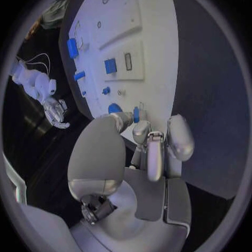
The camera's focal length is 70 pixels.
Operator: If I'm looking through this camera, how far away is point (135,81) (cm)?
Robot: ~13.1 centimeters
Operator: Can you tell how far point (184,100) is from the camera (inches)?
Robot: ~3.8 inches
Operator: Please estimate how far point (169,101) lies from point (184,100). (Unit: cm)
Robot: ~2.8 centimeters
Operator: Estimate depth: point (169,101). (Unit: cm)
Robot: ~11.3 centimeters
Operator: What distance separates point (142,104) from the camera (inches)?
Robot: ~6.0 inches
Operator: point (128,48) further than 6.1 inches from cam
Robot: No
